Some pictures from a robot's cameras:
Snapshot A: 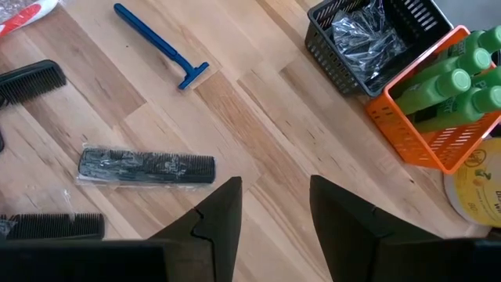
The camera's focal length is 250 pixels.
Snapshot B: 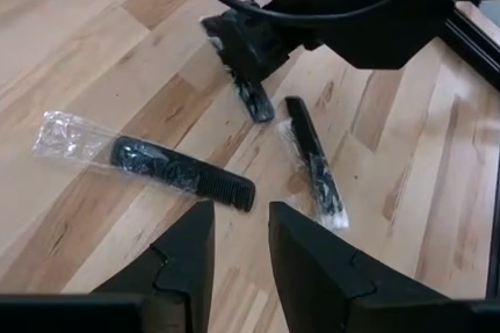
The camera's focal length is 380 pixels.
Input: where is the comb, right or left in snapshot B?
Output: left
